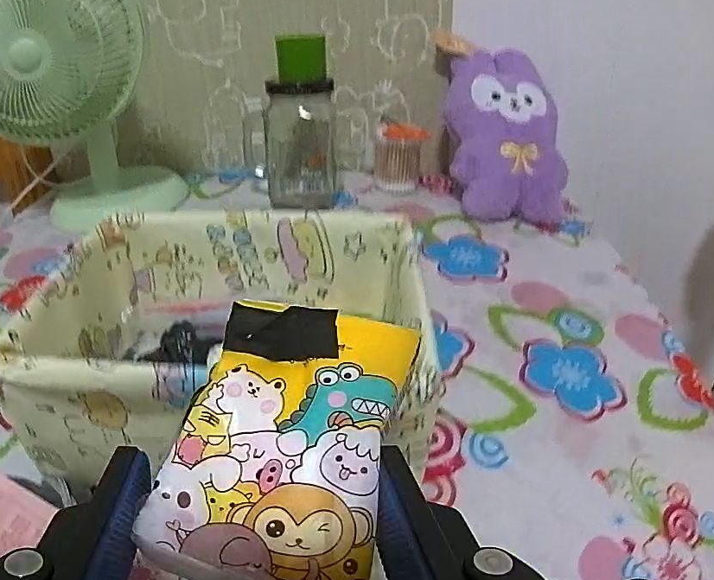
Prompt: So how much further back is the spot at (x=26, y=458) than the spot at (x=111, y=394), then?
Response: 67mm

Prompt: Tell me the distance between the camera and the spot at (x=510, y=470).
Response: 275mm

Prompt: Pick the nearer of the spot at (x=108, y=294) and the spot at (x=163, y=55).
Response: The spot at (x=108, y=294)

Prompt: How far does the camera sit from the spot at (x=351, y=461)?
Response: 105mm

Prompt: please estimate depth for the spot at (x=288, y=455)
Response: 107mm

